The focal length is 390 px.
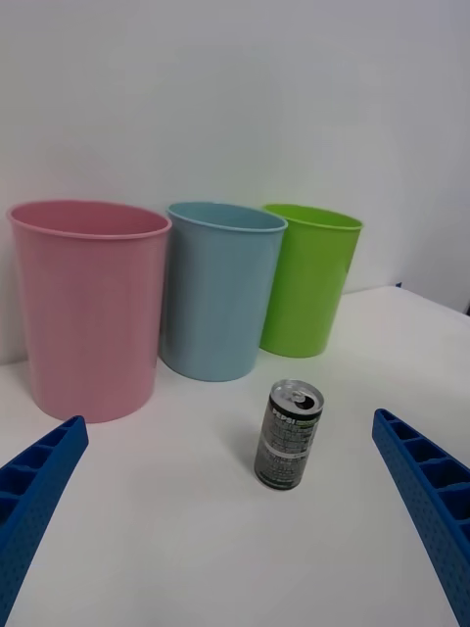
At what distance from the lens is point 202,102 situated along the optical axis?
0.524 m

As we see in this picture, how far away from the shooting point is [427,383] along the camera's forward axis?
0.619 metres

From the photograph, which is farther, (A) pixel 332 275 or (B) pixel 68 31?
(A) pixel 332 275

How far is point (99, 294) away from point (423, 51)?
76.1 centimetres

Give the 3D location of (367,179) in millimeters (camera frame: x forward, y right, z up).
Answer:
(792, 277, 281)

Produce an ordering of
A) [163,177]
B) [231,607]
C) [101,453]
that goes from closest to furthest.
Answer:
[231,607] < [101,453] < [163,177]

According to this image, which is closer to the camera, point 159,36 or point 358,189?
point 159,36

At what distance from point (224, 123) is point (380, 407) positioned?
1.526 feet

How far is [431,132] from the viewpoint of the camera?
84.1cm

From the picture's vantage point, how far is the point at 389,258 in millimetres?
986

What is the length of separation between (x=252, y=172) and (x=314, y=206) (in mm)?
172

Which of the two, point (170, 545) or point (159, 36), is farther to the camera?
point (159, 36)

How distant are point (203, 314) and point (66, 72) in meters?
0.317

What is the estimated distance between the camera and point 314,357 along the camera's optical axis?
2.141 feet

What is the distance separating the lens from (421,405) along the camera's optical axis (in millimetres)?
562

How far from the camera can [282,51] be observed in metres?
0.560

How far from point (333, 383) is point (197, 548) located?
336mm

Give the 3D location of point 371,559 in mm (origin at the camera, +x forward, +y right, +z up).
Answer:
(331, 120, -212)

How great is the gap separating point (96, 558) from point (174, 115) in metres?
0.507

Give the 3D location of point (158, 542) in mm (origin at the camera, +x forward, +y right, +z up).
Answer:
(326, -64, -193)

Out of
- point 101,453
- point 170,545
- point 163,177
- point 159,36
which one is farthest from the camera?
point 163,177

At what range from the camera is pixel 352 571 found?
31.9cm

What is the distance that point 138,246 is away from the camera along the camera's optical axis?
14.63 inches
